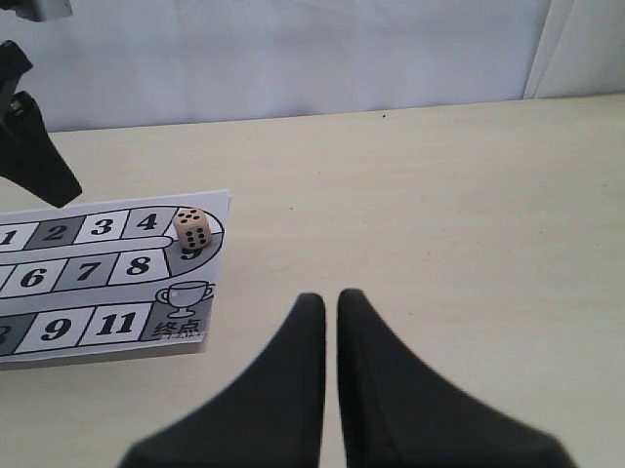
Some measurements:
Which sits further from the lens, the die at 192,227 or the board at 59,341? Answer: The die
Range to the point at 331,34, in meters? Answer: 0.62 meters
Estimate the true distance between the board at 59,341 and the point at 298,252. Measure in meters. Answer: 0.20 meters
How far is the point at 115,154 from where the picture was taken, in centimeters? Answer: 62 centimeters
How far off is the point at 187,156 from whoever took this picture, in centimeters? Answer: 60 centimeters
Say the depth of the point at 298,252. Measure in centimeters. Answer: 43 centimeters
